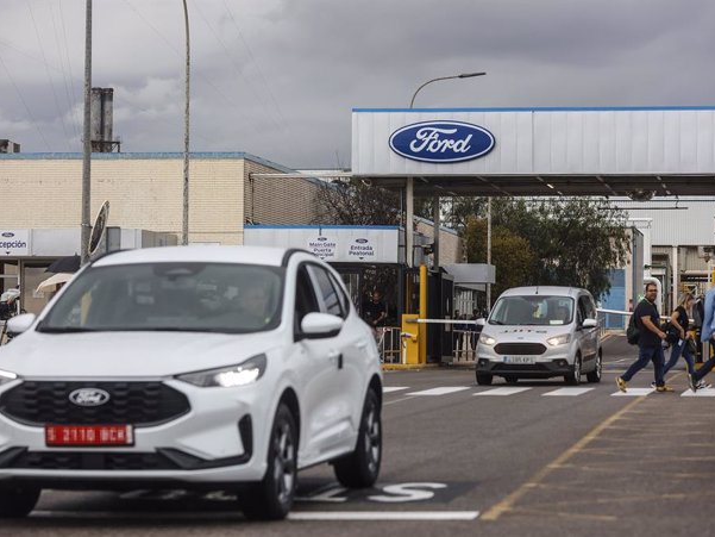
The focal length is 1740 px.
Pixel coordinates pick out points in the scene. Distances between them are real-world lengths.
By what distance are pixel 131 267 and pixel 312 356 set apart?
145 centimetres

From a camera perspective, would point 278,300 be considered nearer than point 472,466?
Yes

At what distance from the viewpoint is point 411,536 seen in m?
9.81

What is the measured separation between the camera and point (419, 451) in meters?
15.8

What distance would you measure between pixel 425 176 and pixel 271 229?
320 inches

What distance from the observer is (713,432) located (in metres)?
18.3

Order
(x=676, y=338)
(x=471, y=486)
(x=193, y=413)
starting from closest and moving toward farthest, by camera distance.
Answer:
(x=193, y=413)
(x=471, y=486)
(x=676, y=338)

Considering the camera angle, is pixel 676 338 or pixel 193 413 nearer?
pixel 193 413

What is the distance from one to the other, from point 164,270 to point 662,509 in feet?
11.7

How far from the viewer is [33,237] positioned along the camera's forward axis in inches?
1962

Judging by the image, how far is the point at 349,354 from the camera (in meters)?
11.9

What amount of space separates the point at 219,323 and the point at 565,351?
1993 centimetres

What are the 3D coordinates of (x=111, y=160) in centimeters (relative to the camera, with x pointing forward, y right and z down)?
(5547, -784, -345)

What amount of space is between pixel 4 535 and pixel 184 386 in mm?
1365

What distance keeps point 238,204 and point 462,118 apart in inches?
456

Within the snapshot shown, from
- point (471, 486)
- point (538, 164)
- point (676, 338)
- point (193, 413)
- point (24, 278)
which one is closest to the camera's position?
point (193, 413)

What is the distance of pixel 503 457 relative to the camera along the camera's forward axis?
15084 mm

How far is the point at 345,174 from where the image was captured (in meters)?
45.8

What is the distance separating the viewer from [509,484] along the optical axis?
12.7 meters

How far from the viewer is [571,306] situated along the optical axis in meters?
31.5

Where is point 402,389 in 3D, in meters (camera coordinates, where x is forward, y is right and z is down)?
(29.61, 0.77, 2.06)

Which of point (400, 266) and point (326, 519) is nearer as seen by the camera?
point (326, 519)

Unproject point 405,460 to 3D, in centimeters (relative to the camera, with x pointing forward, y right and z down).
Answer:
(1493, 41, 164)
